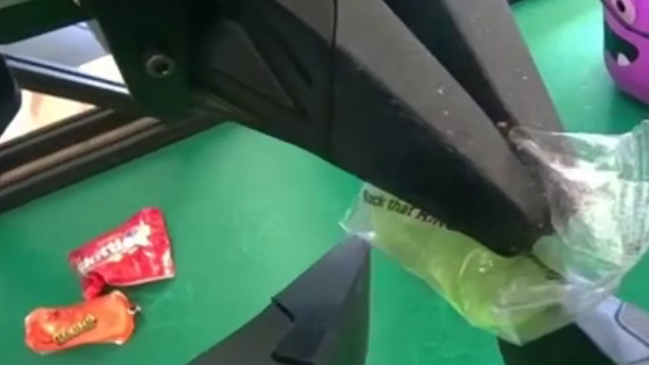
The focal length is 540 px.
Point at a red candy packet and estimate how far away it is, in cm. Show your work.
Position in the image: (123, 259)
Endpoints: (73, 265), (168, 240)
Size in pixels = √((168 − 73)² + (265 − 240)²) = 98 px
True size ≈ 7.2 cm
Depth = focal length × true size ÷ size in pixels = 540 × 7.2 ÷ 98 = 39.7 cm
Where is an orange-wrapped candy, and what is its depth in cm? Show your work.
Position in the image: (97, 321)
Endpoints: (25, 330), (134, 315)
Size in pixels = √((134 − 25)² + (330 − 315)²) = 110 px
True size ≈ 7.7 cm
Depth = focal length × true size ÷ size in pixels = 540 × 7.7 ÷ 110 = 37.8 cm
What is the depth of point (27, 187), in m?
0.47
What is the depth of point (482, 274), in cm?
8.4
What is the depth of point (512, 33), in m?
0.08
